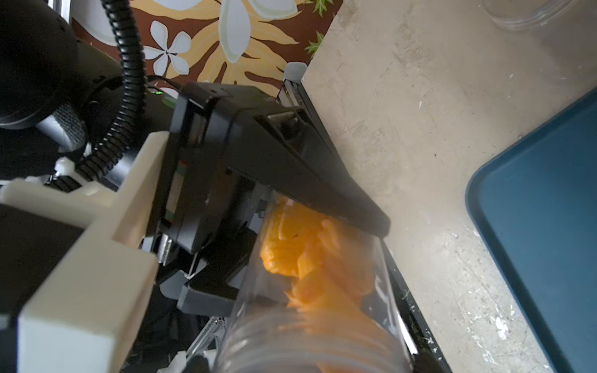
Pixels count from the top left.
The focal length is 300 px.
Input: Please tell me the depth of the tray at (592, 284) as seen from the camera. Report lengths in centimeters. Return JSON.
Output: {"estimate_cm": 23}
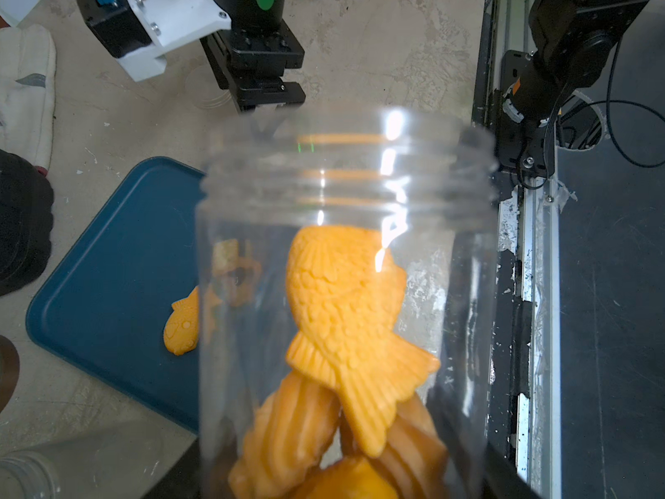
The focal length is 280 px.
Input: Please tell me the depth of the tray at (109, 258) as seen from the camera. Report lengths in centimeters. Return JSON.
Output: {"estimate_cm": 32}
